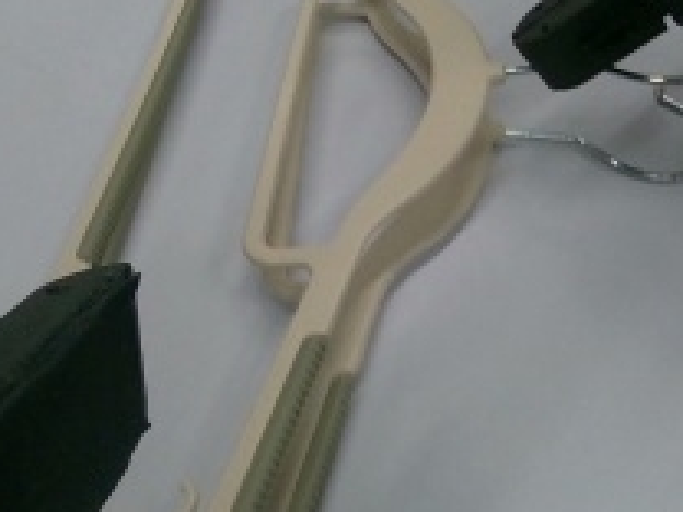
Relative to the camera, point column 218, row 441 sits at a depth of 18.2 cm.
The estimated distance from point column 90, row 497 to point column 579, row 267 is 16.9 cm.
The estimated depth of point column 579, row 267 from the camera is 21.7 cm.
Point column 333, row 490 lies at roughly 17.4 cm from the camera.
